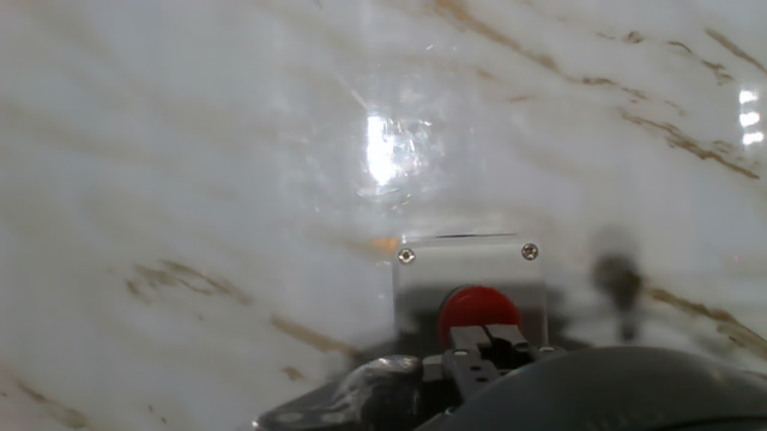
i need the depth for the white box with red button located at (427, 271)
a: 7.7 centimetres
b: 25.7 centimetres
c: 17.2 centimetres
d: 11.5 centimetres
b
